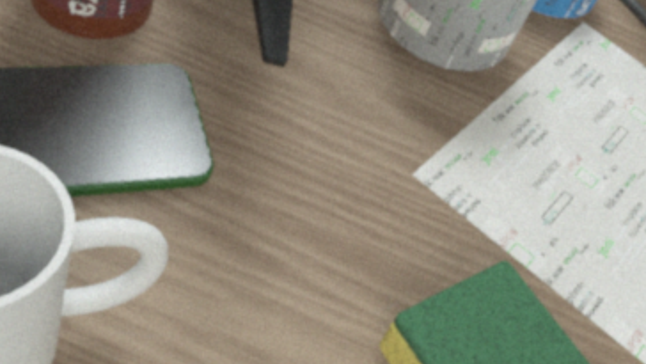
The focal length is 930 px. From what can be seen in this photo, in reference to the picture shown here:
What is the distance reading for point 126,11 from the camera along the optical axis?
476 mm

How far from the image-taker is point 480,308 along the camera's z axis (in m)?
0.409

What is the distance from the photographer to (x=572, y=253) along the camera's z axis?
48.0 cm

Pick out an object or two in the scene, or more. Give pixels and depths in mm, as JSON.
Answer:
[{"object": "phone", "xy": [29, 114], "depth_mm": 433}]

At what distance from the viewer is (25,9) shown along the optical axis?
1.586ft

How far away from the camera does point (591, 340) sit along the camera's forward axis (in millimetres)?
449
